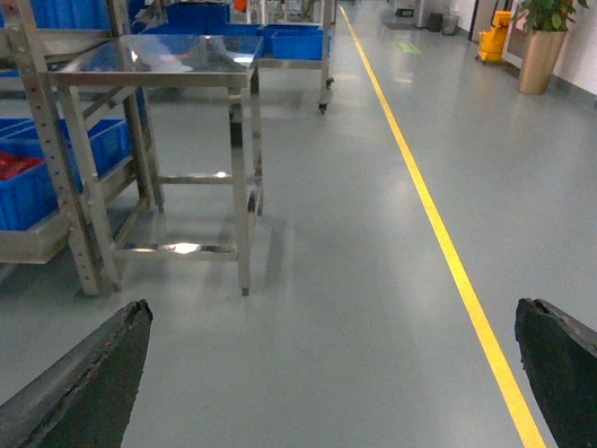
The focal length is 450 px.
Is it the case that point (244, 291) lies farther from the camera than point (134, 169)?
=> no
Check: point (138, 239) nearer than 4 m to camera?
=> yes
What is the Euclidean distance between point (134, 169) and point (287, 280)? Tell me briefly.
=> Straight-line distance, point (134, 169) to point (287, 280): 0.89 m.
